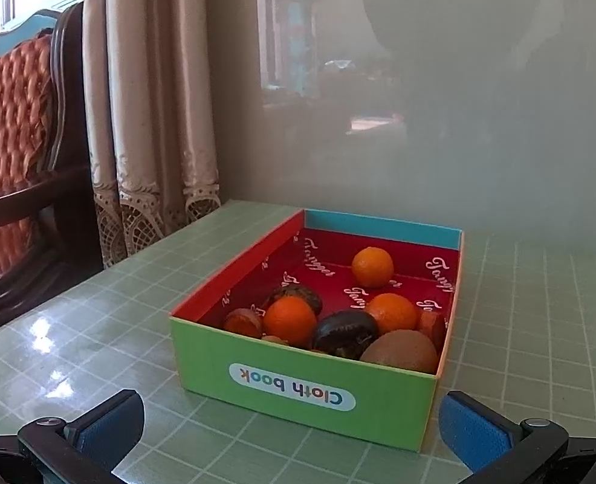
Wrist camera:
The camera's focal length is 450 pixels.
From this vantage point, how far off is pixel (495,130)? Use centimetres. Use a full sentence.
Pixel (495,130) appears at a camera distance of 55.9 centimetres.
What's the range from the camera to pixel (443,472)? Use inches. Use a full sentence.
Pixel (443,472) sits 8.7 inches from the camera.
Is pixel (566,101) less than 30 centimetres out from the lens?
No.
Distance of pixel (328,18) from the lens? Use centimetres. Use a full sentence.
The camera is separated from pixel (328,18) by 61.6 centimetres.
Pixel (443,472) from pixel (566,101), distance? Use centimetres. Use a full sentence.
The 3D distance between pixel (443,472) and pixel (566,101) comes to 50.1 centimetres.
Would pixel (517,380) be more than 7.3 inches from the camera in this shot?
Yes.
